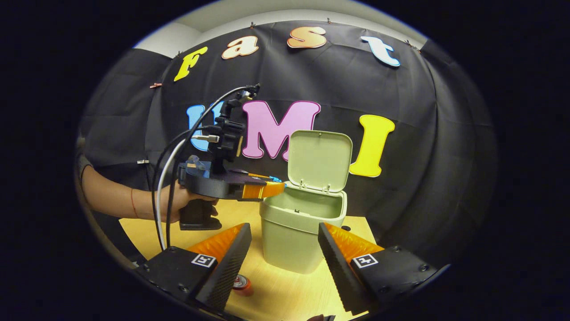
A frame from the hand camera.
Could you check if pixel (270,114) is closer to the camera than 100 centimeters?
yes

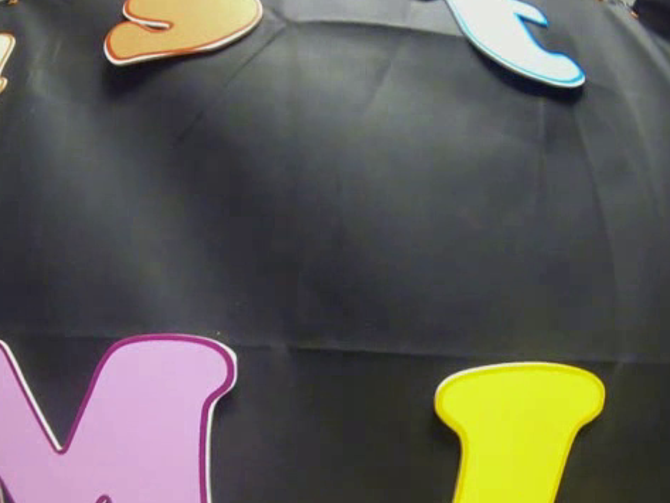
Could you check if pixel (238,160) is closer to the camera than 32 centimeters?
no

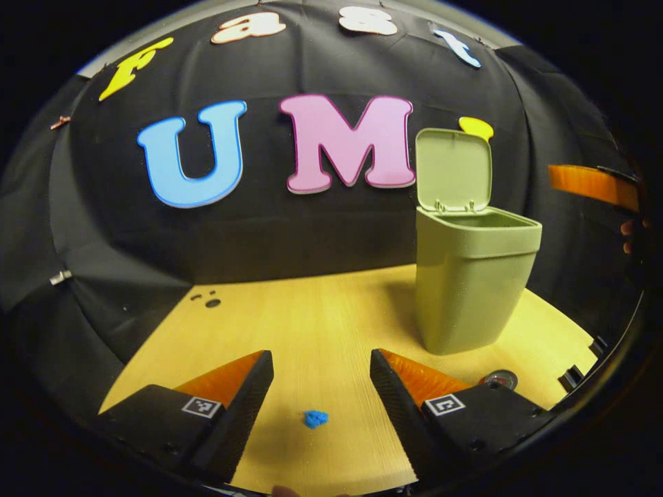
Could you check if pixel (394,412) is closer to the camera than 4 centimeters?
no

